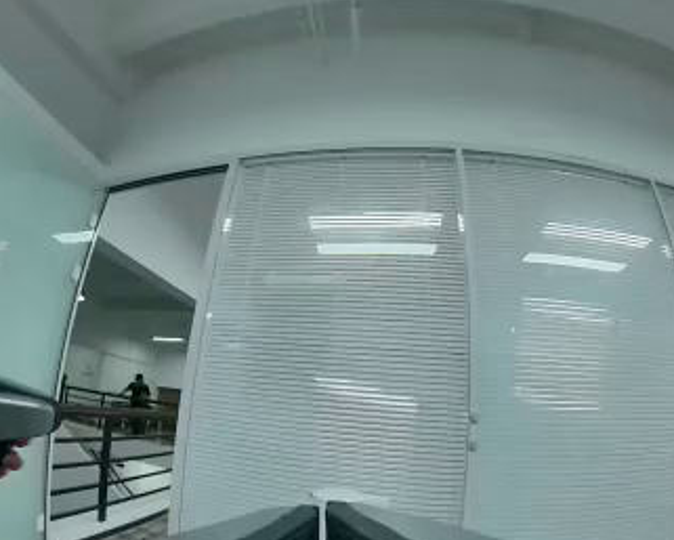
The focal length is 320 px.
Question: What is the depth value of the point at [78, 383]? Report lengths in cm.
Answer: Around 440.2 centimeters.

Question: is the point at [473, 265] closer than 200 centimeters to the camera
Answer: Yes

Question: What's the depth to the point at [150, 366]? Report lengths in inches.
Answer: It's about 170.7 inches away.

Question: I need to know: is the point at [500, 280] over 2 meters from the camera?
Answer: No

